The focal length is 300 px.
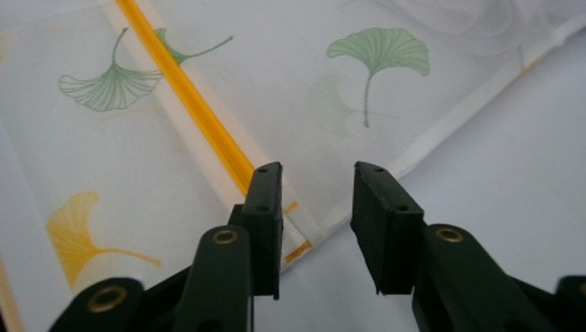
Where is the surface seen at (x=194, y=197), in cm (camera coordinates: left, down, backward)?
(5.1, 1.6, -15.6)

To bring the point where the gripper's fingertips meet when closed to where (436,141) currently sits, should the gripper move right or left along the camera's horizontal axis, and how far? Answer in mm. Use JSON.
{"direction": "right", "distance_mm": 84}

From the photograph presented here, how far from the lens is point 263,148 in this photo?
0.172 metres

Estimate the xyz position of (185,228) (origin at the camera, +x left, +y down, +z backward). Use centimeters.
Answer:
(5.3, 3.2, -15.0)

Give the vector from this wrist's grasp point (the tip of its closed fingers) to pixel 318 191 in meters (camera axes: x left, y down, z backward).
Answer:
(-0.006, 0.008, -0.054)

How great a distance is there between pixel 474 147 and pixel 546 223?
0.198 ft

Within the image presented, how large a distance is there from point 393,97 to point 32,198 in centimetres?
21.1

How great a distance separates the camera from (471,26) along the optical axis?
0.242 metres

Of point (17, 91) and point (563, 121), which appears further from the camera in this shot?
point (563, 121)

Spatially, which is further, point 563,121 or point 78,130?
point 563,121

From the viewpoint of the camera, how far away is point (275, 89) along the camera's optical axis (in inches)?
7.45

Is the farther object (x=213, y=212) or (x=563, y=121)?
(x=563, y=121)

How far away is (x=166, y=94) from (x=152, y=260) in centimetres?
9.4

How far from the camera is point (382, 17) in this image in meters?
0.231

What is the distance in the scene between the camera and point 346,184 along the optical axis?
170 mm

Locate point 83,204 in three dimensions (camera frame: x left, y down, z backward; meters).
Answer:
(0.103, 0.019, -0.147)

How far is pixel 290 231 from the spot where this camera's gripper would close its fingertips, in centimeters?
5.3

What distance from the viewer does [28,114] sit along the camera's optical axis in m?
0.161

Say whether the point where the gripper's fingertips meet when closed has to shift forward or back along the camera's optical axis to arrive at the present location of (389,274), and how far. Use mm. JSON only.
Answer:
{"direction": "back", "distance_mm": 38}

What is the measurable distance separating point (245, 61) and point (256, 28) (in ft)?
0.100

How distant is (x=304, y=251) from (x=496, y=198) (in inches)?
4.93

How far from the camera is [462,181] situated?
18.5 cm

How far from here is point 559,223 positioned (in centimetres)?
18.2

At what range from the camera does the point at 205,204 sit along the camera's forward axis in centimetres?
15.6

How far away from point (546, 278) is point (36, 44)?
1.062ft
